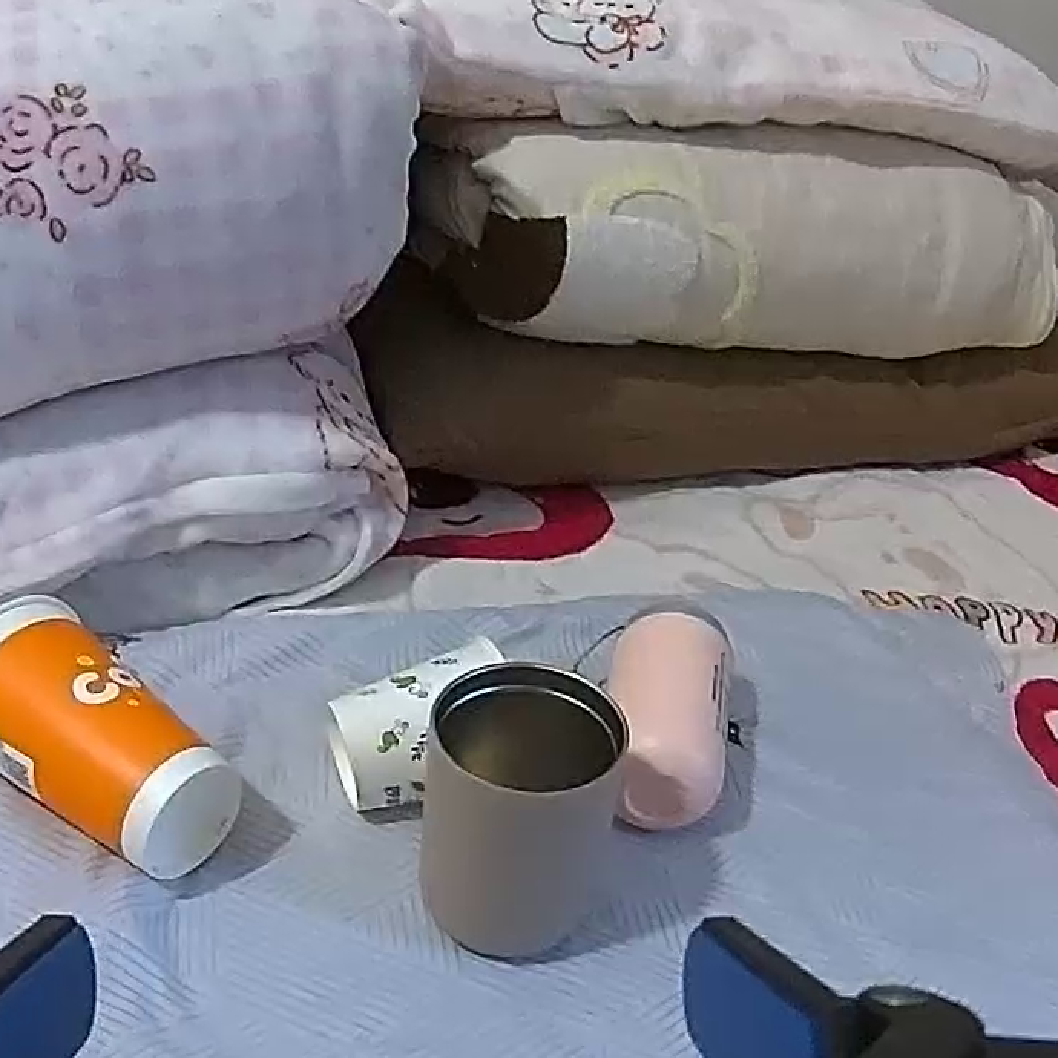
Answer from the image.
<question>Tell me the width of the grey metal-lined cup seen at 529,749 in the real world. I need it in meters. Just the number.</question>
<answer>0.071</answer>
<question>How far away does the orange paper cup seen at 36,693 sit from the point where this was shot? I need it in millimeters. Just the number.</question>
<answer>489</answer>
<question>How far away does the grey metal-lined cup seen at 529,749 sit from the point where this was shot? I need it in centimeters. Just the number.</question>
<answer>45.8</answer>
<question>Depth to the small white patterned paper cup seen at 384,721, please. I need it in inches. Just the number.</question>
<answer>19.9</answer>
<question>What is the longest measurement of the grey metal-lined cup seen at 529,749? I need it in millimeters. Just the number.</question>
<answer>120</answer>
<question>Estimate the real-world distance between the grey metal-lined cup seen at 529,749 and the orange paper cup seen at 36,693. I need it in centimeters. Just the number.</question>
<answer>21.5</answer>
